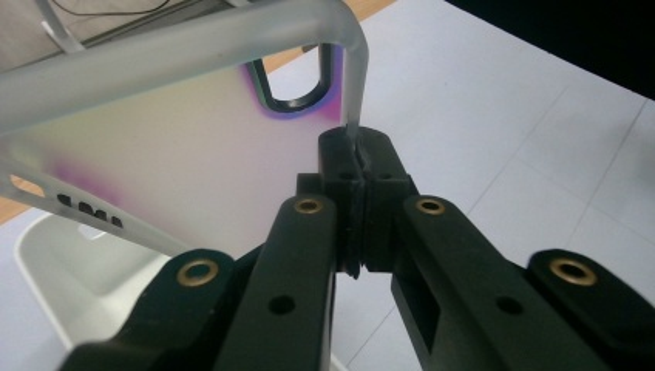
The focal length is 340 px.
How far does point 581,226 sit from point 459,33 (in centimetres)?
34.6

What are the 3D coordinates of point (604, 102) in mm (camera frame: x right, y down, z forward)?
(391, -117, 469)

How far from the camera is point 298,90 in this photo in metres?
0.428

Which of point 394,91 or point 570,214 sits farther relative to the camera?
point 394,91

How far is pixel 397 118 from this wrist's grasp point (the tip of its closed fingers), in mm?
328

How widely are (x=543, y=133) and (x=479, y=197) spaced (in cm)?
14.9

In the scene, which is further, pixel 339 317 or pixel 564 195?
pixel 564 195

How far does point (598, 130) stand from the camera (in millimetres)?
436

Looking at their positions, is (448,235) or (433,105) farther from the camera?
(433,105)

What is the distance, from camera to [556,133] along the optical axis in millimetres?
424

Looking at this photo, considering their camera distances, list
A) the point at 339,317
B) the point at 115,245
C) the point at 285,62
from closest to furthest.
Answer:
the point at 115,245 < the point at 339,317 < the point at 285,62

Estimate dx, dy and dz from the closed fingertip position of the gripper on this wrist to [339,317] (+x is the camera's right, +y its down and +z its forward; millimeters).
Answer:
(5, 114, 170)

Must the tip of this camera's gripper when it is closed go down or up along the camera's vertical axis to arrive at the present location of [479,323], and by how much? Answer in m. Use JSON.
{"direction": "down", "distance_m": 0.026}

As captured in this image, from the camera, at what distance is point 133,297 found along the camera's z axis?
0.269 m

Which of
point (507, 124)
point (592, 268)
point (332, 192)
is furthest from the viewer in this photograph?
point (507, 124)

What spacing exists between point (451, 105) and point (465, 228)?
0.403m

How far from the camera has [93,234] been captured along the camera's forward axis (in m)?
0.233

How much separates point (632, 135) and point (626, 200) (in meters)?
0.121

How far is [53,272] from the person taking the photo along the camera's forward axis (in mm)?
213

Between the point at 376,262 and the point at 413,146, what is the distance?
317mm

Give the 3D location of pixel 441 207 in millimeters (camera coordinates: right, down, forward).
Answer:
(27, 5, 81)

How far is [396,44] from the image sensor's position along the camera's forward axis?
19.77 inches

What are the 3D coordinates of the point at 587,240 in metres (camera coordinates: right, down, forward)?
(0.267, 0.056, 0.341)

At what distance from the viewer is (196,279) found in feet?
0.203

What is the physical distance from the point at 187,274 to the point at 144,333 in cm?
1.5

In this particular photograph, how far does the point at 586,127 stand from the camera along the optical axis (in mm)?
437

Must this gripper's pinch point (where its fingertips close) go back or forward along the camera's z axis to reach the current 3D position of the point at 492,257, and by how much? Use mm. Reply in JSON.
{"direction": "back", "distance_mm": 44}
